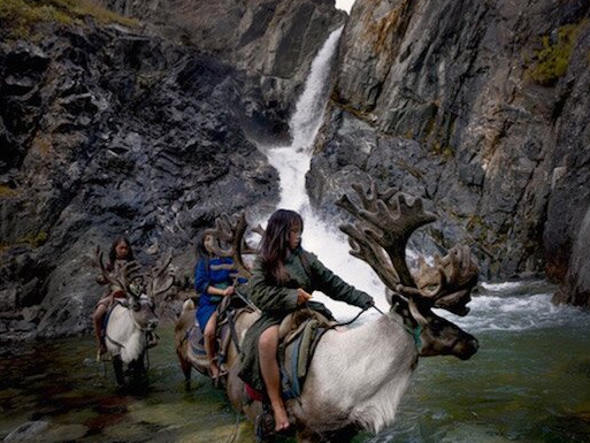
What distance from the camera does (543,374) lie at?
6.91 meters

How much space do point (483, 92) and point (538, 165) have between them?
4616 mm

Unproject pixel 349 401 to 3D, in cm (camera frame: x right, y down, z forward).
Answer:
(45, 150, 404)

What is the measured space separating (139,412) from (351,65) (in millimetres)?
24734

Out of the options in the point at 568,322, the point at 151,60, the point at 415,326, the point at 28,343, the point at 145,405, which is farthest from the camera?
the point at 151,60

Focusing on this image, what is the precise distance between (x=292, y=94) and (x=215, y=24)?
42.1ft

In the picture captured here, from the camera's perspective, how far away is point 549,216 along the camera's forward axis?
52.3 ft

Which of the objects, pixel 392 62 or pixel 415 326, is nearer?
pixel 415 326

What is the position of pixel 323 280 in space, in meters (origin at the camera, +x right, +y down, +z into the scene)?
(0.29, 0.58, 4.77)

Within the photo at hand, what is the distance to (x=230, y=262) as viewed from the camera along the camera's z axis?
23.8 ft

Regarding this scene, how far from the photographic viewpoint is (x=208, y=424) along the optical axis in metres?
5.97

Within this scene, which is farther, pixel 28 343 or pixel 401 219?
pixel 28 343

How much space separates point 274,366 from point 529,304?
10.8 m

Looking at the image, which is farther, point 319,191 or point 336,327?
point 319,191

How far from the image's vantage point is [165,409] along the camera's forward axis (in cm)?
681

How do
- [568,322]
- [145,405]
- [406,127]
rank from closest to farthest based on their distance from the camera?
1. [145,405]
2. [568,322]
3. [406,127]

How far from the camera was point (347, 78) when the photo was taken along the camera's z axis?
90.7 ft

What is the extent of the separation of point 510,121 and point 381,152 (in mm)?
6004

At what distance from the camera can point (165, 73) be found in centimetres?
2941

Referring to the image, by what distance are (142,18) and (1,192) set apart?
26.6 meters

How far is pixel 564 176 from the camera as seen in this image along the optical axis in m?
15.7

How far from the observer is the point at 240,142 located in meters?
29.1

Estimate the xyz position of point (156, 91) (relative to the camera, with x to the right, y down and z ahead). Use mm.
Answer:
(-8173, -7706, 28175)
